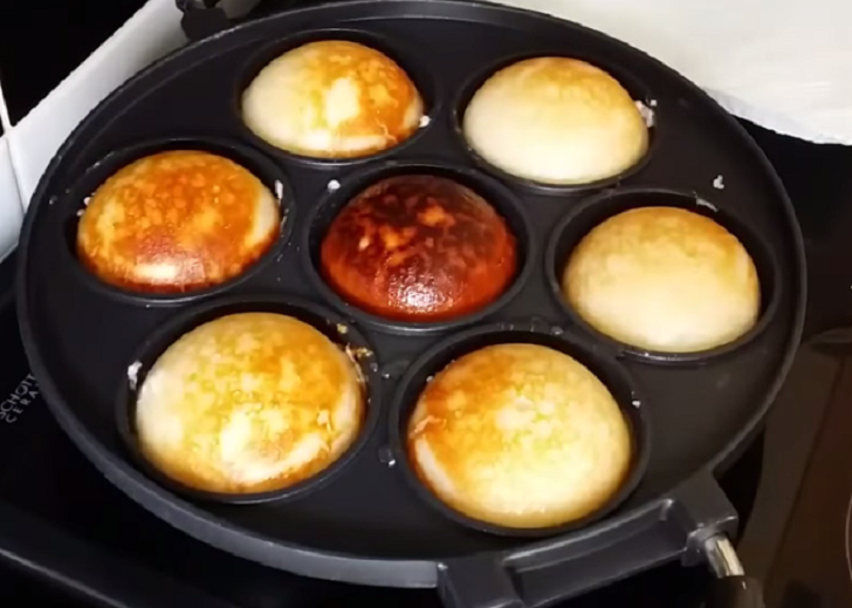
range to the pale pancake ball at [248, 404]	0.41 m.
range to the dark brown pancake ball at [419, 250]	0.44 m.
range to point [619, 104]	0.49 m.
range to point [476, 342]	0.44 m.
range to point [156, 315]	0.44 m.
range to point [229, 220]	0.45 m.
